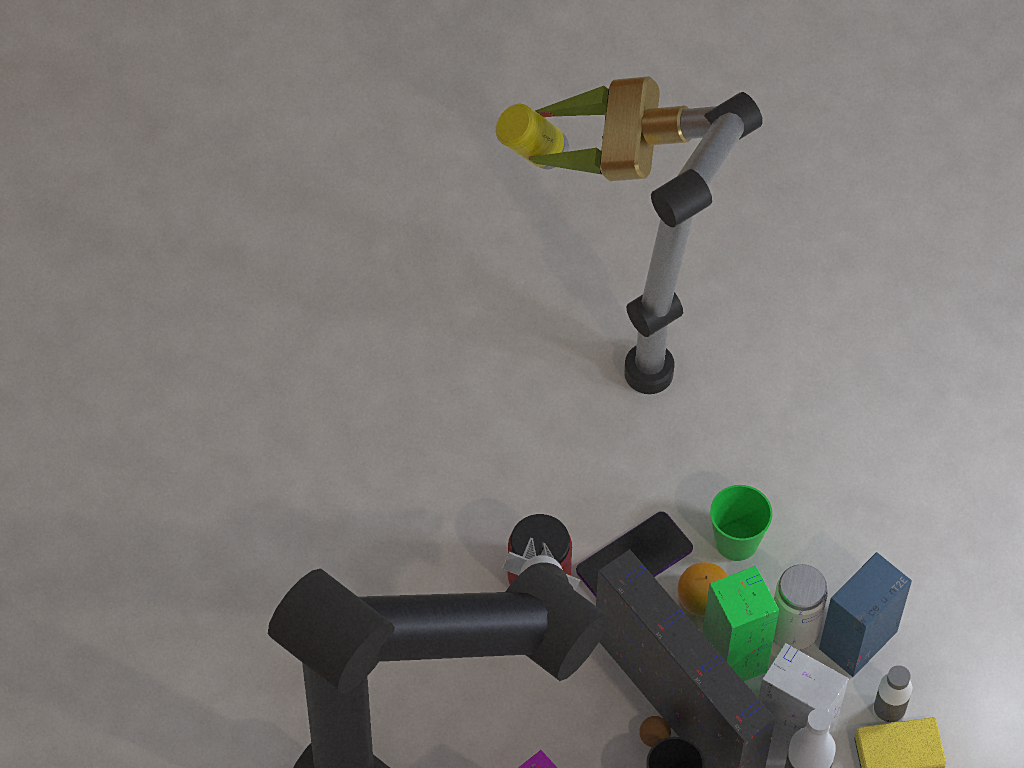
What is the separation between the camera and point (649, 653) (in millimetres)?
3930

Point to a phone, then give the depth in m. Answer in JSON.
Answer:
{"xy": [646, 543], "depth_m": 4.160}

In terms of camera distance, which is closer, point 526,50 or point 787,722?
point 787,722

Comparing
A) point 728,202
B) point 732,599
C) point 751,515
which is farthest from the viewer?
point 728,202

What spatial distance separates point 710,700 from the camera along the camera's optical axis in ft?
12.558

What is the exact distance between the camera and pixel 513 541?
4042 mm

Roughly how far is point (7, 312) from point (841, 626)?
1310 mm

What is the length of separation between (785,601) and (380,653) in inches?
28.30

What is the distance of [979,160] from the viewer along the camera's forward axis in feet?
14.727

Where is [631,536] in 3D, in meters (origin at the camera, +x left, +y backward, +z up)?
(-0.168, -4.165, -0.214)

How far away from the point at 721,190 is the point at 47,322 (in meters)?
1.022

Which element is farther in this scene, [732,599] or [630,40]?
[630,40]

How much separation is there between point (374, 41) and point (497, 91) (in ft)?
0.696

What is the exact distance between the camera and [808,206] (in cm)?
444.7

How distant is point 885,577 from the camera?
3.962 m

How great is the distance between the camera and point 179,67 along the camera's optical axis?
14.975 ft

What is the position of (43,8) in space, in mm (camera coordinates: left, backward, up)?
(730, -4618, 585)

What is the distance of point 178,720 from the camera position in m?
4.034
